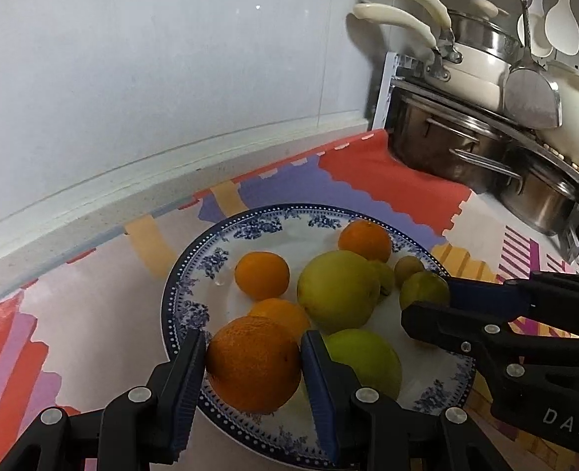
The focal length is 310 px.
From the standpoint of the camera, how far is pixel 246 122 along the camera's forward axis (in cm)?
29.6

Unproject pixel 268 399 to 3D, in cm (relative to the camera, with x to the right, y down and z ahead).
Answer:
(-0.6, 6.1, 10.2)

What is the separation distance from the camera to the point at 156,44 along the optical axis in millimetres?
181

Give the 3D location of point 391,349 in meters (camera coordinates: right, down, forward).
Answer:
(0.051, 0.054, 0.135)

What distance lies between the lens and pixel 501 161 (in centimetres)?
39.1

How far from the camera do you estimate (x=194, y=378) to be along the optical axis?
0.09 meters

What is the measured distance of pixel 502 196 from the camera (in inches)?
16.47

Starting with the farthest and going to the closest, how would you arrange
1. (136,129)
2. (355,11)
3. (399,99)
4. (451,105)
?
(399,99)
(451,105)
(355,11)
(136,129)

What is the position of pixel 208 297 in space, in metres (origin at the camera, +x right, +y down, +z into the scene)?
(-0.052, 0.040, 0.188)

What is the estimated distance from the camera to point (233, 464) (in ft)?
0.38

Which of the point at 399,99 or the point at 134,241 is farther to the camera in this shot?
the point at 399,99

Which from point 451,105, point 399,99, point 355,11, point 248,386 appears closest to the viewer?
point 248,386

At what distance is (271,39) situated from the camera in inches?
10.28

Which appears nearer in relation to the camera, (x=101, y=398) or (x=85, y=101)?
(x=101, y=398)

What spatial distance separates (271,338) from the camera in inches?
4.32

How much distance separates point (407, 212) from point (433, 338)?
9.07 inches

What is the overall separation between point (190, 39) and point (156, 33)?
0.102ft

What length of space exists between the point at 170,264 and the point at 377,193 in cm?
24.9

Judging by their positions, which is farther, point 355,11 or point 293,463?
point 355,11

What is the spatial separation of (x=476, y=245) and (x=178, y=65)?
346mm

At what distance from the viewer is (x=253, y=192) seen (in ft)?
0.97

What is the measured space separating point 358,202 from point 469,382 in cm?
22.2

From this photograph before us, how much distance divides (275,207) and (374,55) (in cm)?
33.4
